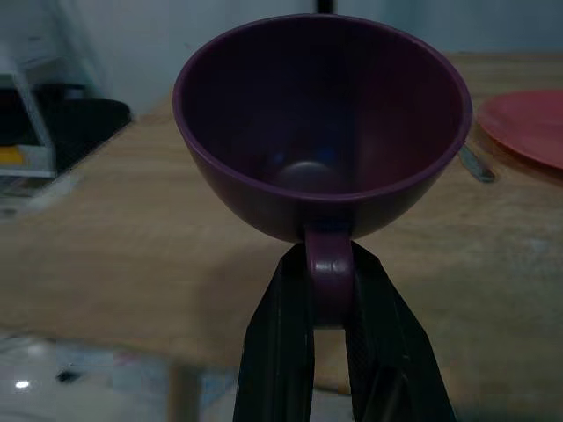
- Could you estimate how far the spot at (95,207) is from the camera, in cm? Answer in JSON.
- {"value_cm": 29.2}
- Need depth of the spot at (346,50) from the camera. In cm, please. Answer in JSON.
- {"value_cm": 13.6}
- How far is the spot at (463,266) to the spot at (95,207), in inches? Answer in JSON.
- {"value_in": 10.7}
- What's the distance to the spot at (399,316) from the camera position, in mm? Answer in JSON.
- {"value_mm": 74}
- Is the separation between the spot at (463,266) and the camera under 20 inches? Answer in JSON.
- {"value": true}
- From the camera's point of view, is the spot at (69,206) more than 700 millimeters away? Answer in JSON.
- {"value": false}
